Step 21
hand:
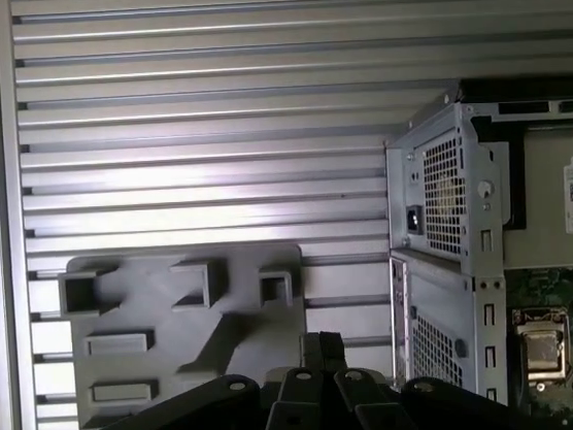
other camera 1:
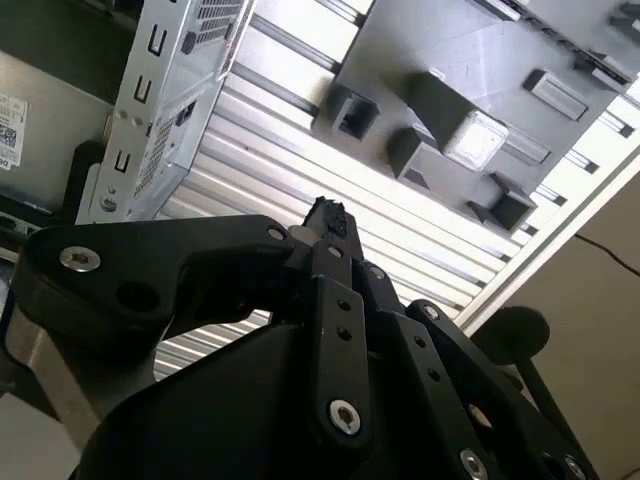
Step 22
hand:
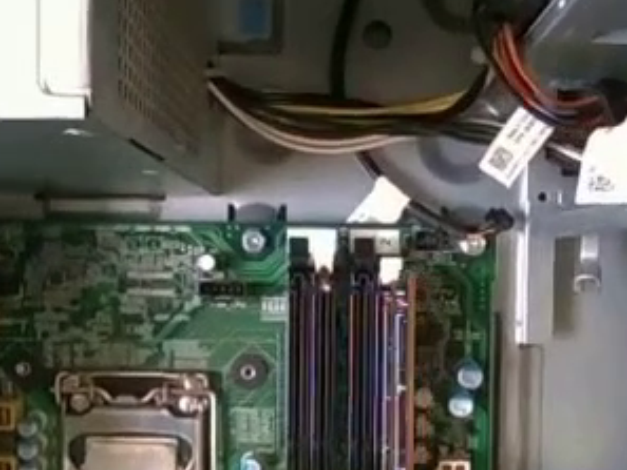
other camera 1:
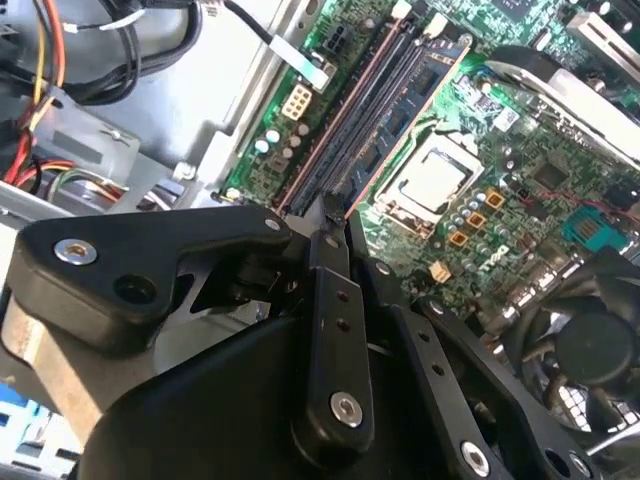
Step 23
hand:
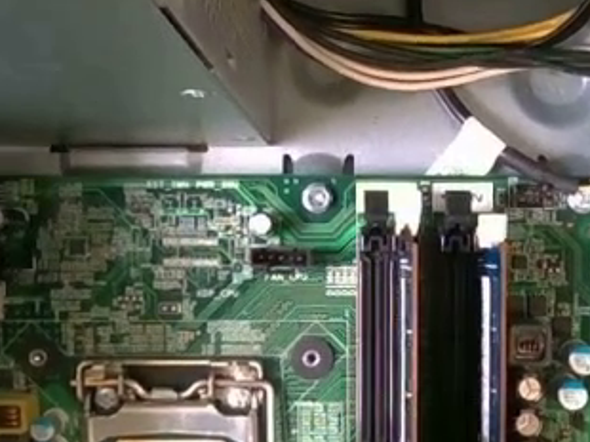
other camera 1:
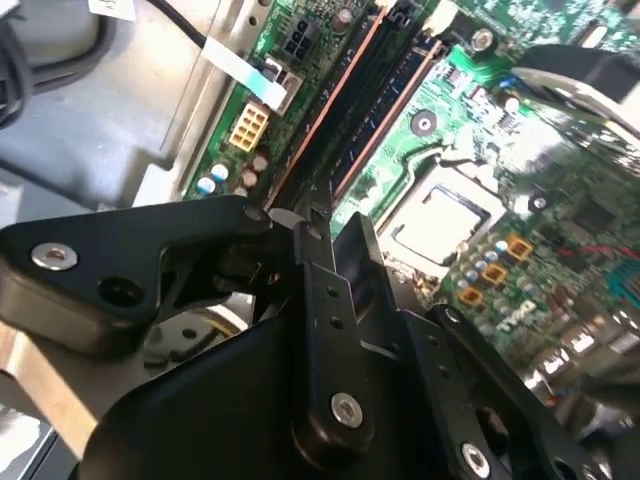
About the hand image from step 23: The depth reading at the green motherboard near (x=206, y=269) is 0.207 meters.
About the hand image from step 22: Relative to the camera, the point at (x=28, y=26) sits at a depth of 0.136 meters.
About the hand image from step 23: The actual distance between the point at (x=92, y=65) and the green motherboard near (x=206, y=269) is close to 0.095 meters.
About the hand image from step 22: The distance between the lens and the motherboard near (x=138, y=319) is 0.277 meters.
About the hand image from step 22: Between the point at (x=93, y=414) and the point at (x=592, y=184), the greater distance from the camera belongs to the point at (x=93, y=414).
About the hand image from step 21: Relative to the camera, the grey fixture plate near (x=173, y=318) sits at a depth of 0.372 meters.
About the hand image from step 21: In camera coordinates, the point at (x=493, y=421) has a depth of 0.090 meters.
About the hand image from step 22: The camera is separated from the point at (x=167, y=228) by 0.279 meters.
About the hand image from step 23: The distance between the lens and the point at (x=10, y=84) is 0.137 meters.
